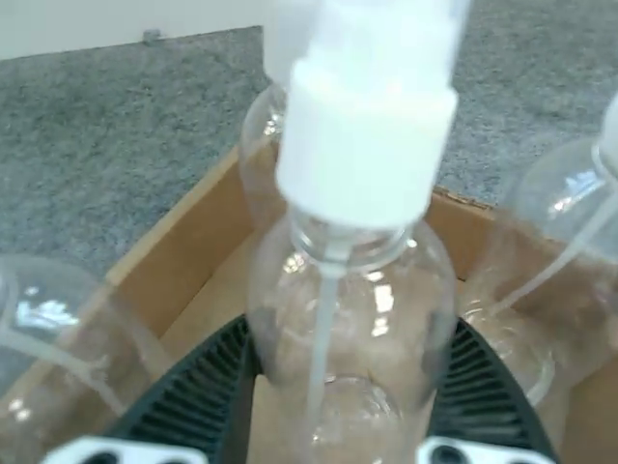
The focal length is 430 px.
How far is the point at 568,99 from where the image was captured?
24.3 centimetres

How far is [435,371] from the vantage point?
9.7cm

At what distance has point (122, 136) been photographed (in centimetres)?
23.7

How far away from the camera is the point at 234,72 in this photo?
0.27 metres

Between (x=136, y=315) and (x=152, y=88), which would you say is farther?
(x=152, y=88)

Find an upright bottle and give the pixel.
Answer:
[349,252]

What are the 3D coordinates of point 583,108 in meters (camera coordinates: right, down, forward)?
(0.144, -0.067, 0.238)

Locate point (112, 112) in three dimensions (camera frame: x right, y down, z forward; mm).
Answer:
(-118, -68, 249)

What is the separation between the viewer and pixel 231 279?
0.596ft

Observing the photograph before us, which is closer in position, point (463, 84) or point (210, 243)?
point (210, 243)

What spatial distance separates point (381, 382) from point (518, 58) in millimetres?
247

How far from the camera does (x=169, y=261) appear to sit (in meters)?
0.15

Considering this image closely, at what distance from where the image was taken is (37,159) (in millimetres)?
230

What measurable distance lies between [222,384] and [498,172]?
17.3cm

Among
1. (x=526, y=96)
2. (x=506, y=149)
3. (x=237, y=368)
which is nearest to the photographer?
(x=237, y=368)

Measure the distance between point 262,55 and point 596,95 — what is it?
196mm

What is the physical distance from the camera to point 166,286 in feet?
0.52
